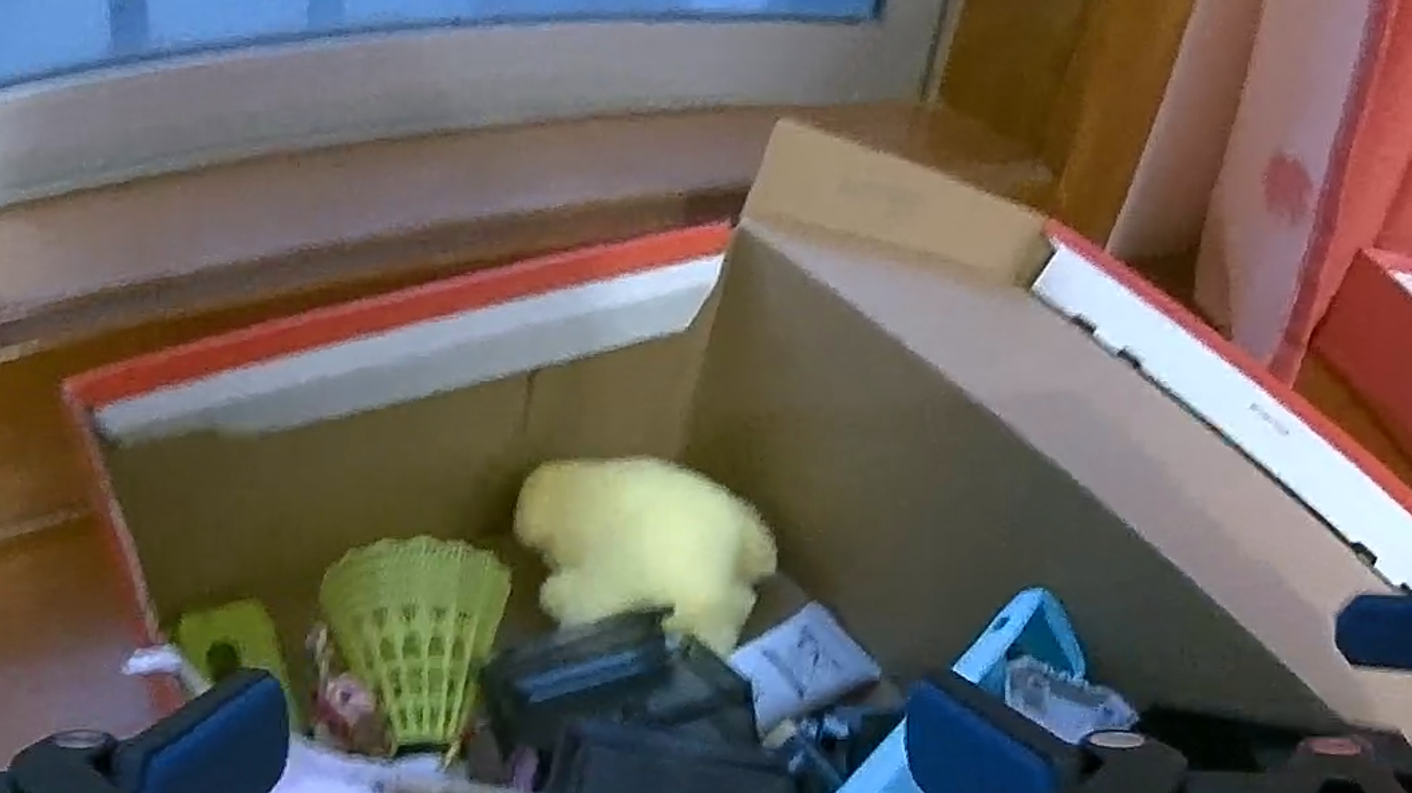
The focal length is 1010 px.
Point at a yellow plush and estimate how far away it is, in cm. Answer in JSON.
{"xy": [628, 536], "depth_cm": 33.9}
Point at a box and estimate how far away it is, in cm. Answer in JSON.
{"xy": [858, 361], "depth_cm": 33.7}
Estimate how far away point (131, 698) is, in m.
0.310
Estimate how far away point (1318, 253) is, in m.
0.470
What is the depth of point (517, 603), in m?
0.358
